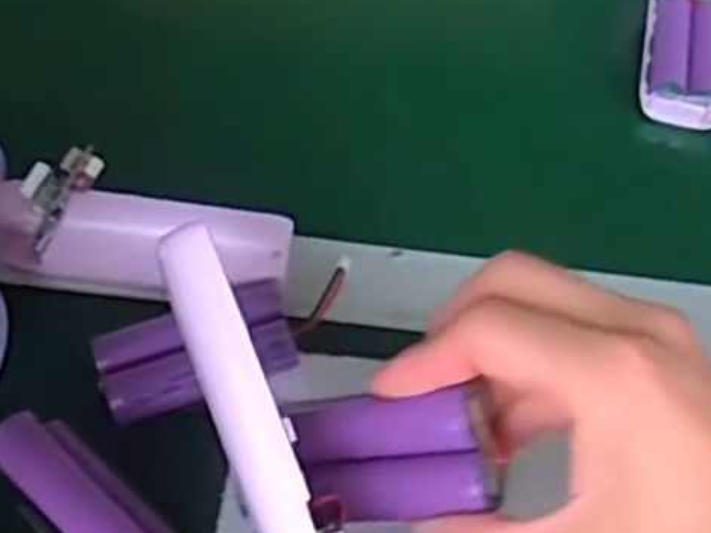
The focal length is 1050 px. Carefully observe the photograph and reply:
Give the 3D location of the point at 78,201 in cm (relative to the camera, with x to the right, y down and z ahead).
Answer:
(-9.6, -2.3, 37.4)

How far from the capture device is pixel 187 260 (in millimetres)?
267

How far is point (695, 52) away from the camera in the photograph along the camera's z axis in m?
0.511

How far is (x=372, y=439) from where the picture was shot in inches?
11.40

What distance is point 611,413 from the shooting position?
245 millimetres

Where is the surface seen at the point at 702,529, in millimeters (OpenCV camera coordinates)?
(83, 63, 246)

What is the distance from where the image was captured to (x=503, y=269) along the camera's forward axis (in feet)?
0.922

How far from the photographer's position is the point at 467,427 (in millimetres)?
276

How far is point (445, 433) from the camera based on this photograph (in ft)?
0.912

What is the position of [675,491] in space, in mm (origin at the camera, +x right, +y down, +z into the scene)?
(76, 53, 245)

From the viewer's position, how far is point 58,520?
12.56 inches

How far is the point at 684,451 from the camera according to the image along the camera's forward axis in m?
0.243
